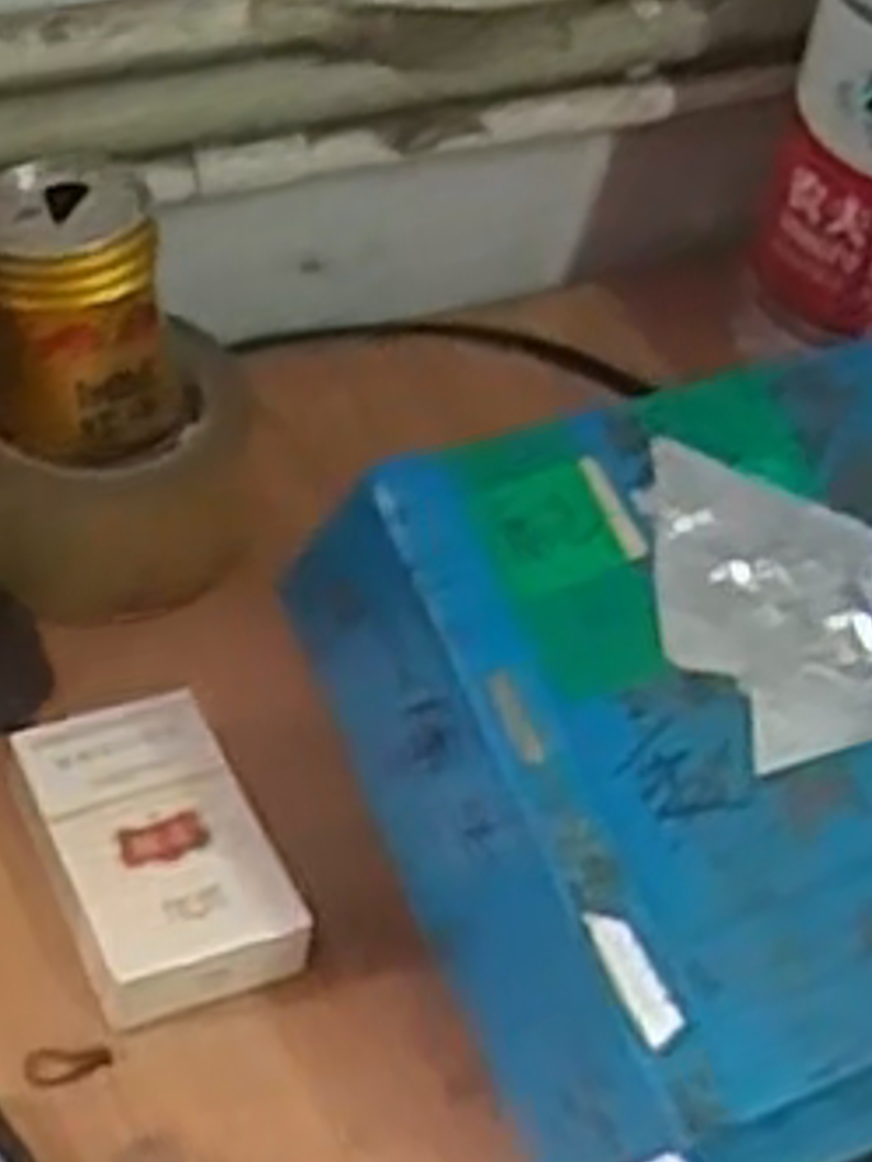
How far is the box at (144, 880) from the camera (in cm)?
61.1
